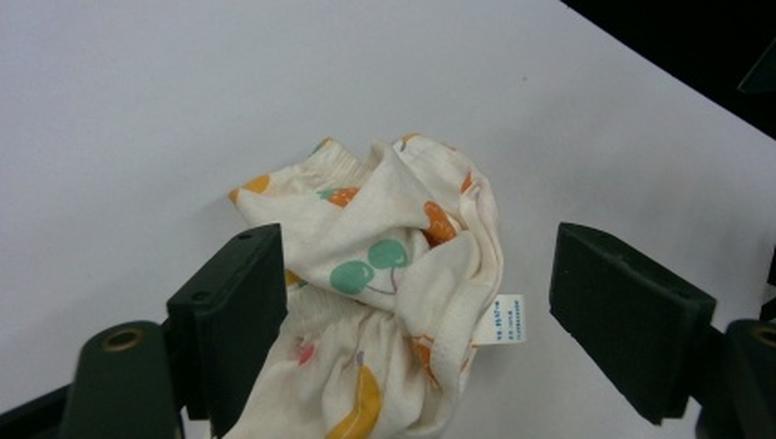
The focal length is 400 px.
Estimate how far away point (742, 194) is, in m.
0.320
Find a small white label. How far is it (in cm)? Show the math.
Location: (504, 321)
Endpoints: (499, 295), (499, 344)
Size in the image = 344 − 295 = 49 px
Actual size ≈ 2.1 cm
Distance = focal length × actual size ÷ size in the image = 400 × 2.1 ÷ 49 = 17.1 cm
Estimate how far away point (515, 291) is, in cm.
22.2
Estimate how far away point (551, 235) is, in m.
0.250
